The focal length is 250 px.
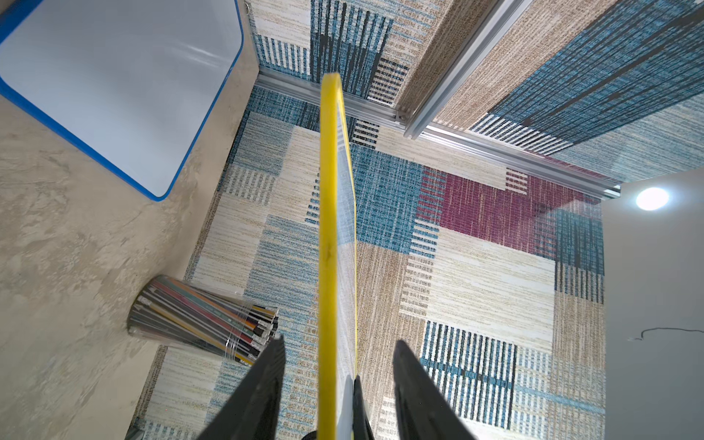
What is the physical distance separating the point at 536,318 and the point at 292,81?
78.6 centimetres

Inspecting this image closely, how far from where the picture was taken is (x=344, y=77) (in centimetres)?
56.3

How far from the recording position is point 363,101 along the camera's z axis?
1.995 feet

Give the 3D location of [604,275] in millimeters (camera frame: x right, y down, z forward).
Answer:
(663, 147, 618)

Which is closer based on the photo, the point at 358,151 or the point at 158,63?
the point at 158,63

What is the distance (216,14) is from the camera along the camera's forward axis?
33.0 centimetres

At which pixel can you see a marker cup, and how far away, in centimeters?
[202,316], 34.8 centimeters

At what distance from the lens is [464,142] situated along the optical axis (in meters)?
0.623

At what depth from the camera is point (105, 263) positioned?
0.867ft

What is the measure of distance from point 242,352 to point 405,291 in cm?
35.5

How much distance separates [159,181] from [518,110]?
0.646 m

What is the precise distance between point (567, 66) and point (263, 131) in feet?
1.923

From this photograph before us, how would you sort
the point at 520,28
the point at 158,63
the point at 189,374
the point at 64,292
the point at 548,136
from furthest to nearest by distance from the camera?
1. the point at 548,136
2. the point at 189,374
3. the point at 520,28
4. the point at 158,63
5. the point at 64,292

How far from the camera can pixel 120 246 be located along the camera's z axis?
279 mm

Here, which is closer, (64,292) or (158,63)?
(64,292)

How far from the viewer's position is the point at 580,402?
0.552 metres

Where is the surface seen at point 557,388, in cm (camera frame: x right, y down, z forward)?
(48.9, 36.9, 55.3)

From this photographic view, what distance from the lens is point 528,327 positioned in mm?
572
